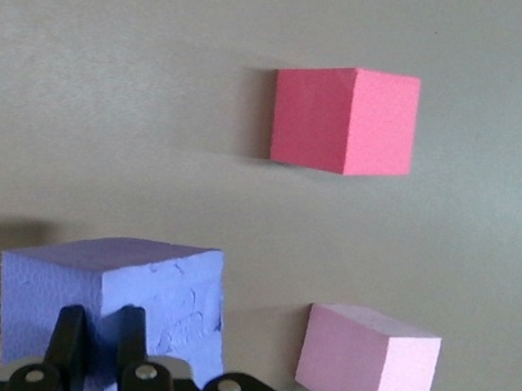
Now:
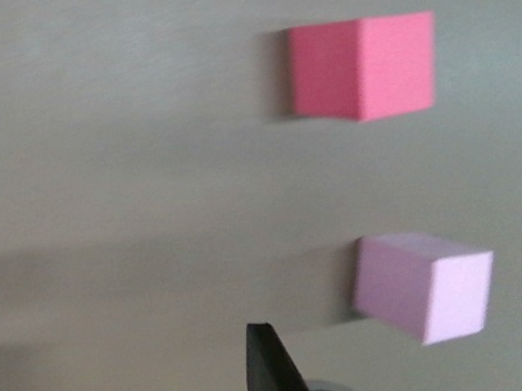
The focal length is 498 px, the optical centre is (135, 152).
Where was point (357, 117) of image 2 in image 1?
[334, 170]
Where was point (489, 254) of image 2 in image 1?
[438, 341]
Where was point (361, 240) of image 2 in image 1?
[312, 306]
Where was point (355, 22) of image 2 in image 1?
[349, 71]
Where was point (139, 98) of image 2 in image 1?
[113, 106]
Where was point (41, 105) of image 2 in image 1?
[5, 91]
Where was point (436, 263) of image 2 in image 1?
[390, 339]
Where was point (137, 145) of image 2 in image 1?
[102, 158]
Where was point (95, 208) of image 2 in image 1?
[42, 219]
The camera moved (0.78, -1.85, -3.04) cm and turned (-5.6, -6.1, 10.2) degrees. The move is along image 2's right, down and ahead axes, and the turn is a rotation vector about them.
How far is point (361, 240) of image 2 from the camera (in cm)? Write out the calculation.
Match in image 1: (312, 306)
Lens distortion: small
With the camera's turn undone = (312, 306) rotated by (5.6, 6.1, -10.2) degrees = (391, 221)
Shift in x = 391 - 361 = 30 px
Pixels from centre = 391 - 135 = 256 px
Depth = (focal length · move right - pixels from centre · move ahead) / shift = (498 · 0.78 - 256 · (-3.04)) / 30 = (388.44 - (-778.24)) / 30 = 1166.68 / 30 = 38.9 cm
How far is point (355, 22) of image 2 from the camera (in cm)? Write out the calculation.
Match in image 1: (349, 71)
Lens distortion: small
With the camera's turn undone = (349, 71) rotated by (5.6, 6.1, -10.2) degrees = (397, -30)
Shift in y = -30 - 22 = -52 px
Pixels from centre = -30 - 152 = -182 px
Depth = (focal length · move down - pixels from centre · move ahead) / shift = (498 · (-1.85) - (-182) · (-3.04)) / (-52) = (-921.3 - 553.28) / (-52) = -1474.58 / (-52) = 28.4 cm
